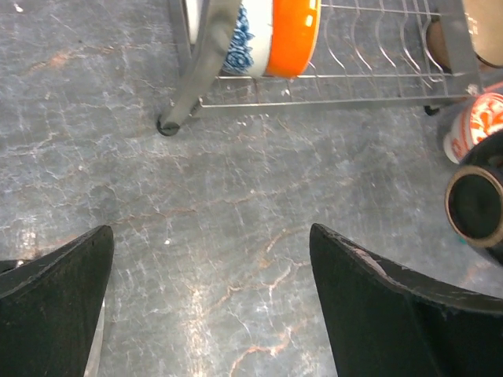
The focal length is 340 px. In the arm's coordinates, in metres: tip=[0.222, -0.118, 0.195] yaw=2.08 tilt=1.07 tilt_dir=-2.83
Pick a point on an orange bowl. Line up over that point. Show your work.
Orange bowl: pixel (295, 20)
Where the gripper would land: (147, 238)
Offset right in the picture ≈ 0.087 m
Offset up in the picture ≈ 0.160 m
Picture right, in the arm's axes = (cos(yaw), sin(yaw)) = (cos(2.08), sin(2.08)) = (-0.487, 0.873)
Picture up, in the arm's axes = (-sin(yaw), cos(yaw)) = (-0.873, -0.487)
Move = offset right × picture right + offset up × picture up = 0.087 × (-0.487, 0.873) + 0.160 × (-0.873, -0.487) = (-0.182, -0.002) m
Goal = tip + move = (0.222, -0.118) + (-0.182, -0.002) = (0.040, -0.120) m
Distance to move = √((-0.182)² + (-0.002)²) = 0.182 m
Already lined up (within 0.02 m)? 0.182 ≥ 0.02, so no
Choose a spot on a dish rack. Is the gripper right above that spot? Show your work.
Dish rack: pixel (374, 70)
Where the gripper would land: (147, 238)
Offset right in the picture ≈ 0.293 m
Offset up in the picture ≈ 0.219 m
Picture right, in the arm's axes = (cos(yaw), sin(yaw)) = (cos(2.08), sin(2.08)) = (-0.487, 0.873)
Picture up, in the arm's axes = (-sin(yaw), cos(yaw)) = (-0.873, -0.487)
Move = offset right × picture right + offset up × picture up = 0.293 × (-0.487, 0.873) + 0.219 × (-0.873, -0.487) = (-0.334, 0.149) m
Goal = tip + move = (0.222, -0.118) + (-0.334, 0.149) = (-0.112, 0.031) m
Distance to move = √((-0.334)² + 0.149²) = 0.366 m
Lined up (within 0.02 m)? 0.366 ≥ 0.02, so no
